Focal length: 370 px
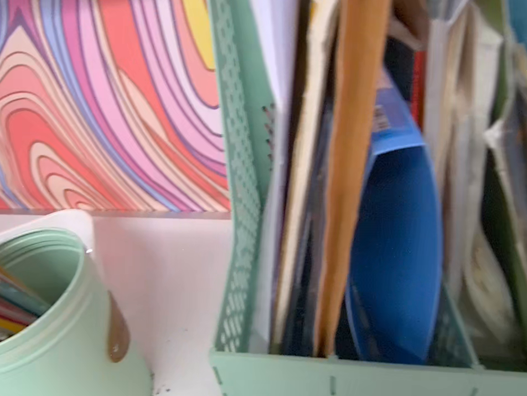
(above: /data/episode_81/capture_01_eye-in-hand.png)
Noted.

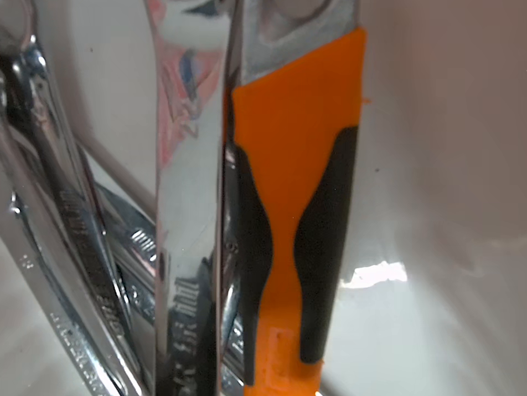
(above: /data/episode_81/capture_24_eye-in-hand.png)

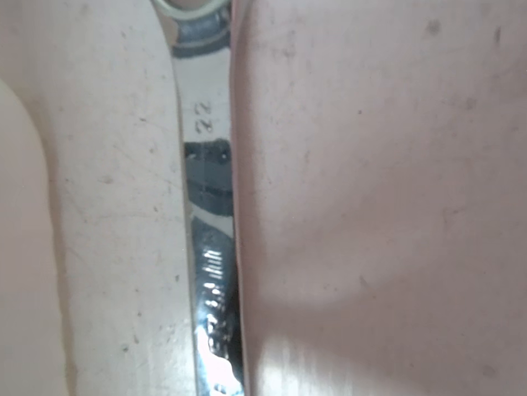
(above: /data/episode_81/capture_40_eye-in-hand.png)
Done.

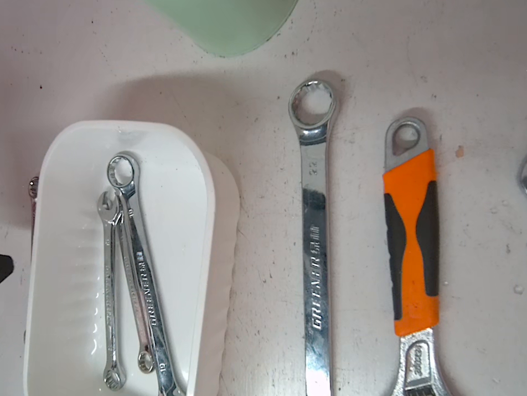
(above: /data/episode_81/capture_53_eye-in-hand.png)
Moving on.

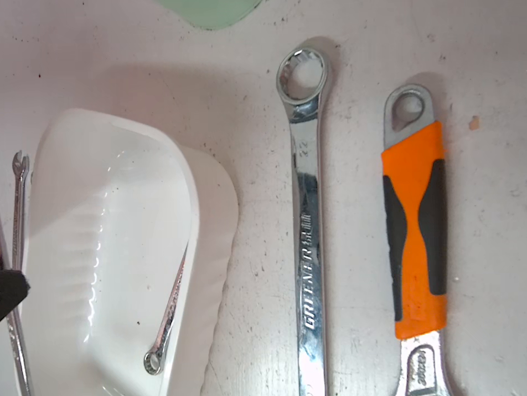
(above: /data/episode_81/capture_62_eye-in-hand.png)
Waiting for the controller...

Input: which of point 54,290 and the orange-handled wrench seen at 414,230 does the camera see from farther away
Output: point 54,290
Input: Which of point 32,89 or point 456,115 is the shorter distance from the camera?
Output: point 456,115
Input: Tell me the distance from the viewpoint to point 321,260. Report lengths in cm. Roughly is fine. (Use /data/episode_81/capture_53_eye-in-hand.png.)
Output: 26
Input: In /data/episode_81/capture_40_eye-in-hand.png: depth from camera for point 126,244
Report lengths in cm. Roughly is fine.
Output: 13
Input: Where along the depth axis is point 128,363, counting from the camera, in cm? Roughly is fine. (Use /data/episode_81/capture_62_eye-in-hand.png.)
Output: 31
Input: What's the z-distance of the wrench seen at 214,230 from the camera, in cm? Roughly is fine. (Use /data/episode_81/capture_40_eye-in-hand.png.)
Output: 11
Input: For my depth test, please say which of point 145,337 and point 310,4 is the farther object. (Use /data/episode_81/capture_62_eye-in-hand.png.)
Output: point 145,337
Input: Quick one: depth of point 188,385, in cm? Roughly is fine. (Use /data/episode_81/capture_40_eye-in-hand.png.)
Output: 13
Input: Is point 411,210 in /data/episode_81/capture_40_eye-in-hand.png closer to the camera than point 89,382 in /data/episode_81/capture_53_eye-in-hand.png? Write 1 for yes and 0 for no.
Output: 1
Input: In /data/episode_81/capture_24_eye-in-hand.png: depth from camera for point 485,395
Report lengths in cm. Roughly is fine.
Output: 13
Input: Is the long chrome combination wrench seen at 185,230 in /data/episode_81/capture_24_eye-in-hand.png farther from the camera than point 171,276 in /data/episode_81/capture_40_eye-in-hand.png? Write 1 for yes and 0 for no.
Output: 0
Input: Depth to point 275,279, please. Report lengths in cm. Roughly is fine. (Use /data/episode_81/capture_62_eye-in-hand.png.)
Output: 25
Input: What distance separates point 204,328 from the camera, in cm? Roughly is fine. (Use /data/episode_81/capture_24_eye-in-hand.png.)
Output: 10
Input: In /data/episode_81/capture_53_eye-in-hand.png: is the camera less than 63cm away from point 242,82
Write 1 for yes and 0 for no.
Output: 1
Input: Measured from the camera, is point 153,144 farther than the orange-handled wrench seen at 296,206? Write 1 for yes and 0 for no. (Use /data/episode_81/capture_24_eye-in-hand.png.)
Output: 1
